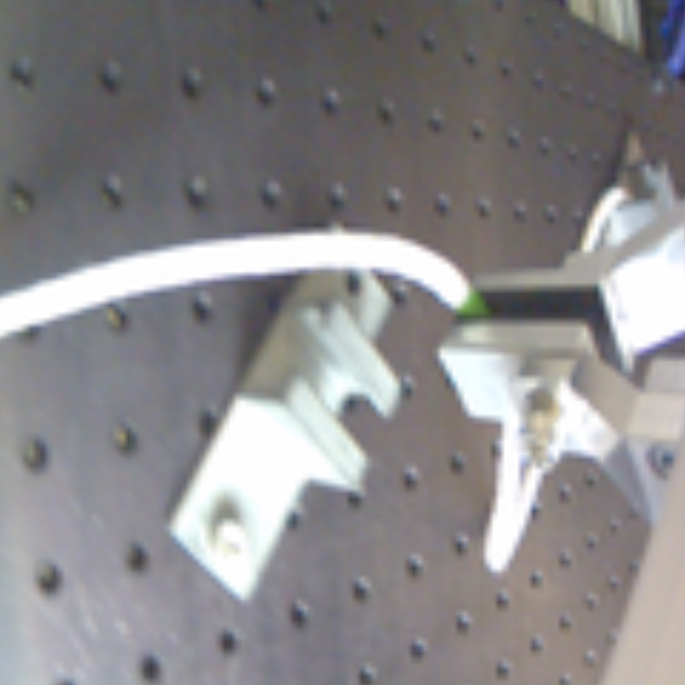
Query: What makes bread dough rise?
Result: Yeast
Query: Please report the distance between the lens and the fixture @ 282,448. In m, please. Round it.
Result: Its depth is about 0.19 m.
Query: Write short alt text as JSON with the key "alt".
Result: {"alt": "Blurry close-up of a dark perforated board with pale fixtures and a white cable"}
Query: how far away is the spot at pixel 528,665 from the camera in this shot
In m, please. Round it.
Result: About 0.27 m.
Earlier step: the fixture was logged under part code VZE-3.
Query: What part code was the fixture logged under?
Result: The fixture was logged under part code VZE-3.
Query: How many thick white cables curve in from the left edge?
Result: Just one
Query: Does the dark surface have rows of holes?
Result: Yes, it does
